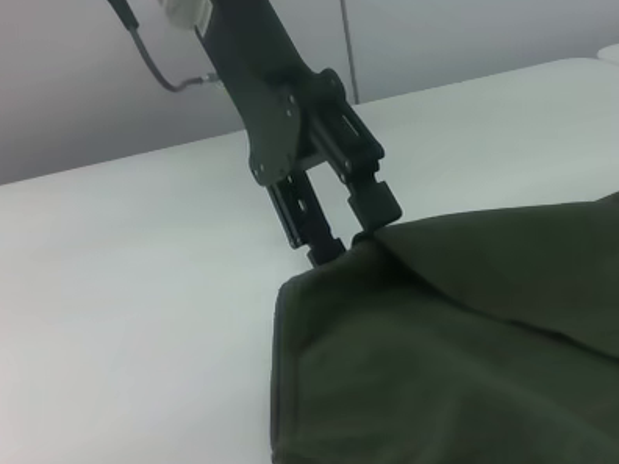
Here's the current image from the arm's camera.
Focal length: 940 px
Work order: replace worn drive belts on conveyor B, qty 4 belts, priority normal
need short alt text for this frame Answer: A black robot gripper reaches down to a piece of dark green fabric on a white surface.
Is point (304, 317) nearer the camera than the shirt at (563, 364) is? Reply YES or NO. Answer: NO
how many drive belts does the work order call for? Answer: 4 belts
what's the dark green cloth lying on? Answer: A white surface
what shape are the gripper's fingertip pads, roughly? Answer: Blocky, roughly rectangular
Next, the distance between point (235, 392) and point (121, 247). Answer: 209mm
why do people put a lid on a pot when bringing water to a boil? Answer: The lid traps heat and steam, so the water boils sooner.
